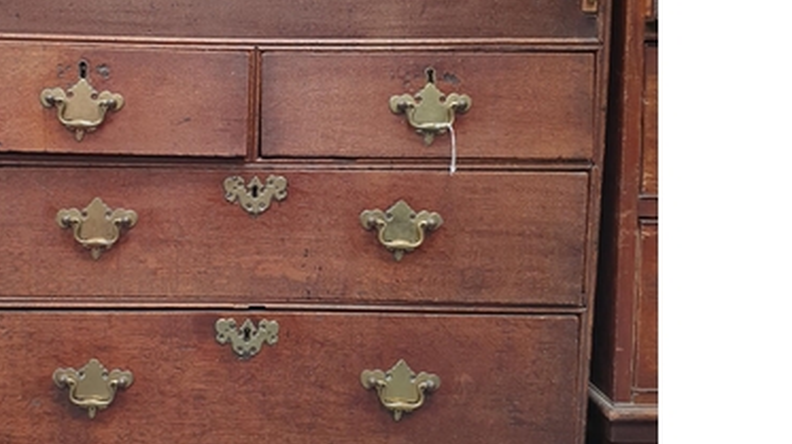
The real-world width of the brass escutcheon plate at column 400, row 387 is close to 0.3 feet.
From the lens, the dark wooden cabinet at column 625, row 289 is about 4.2 feet away.
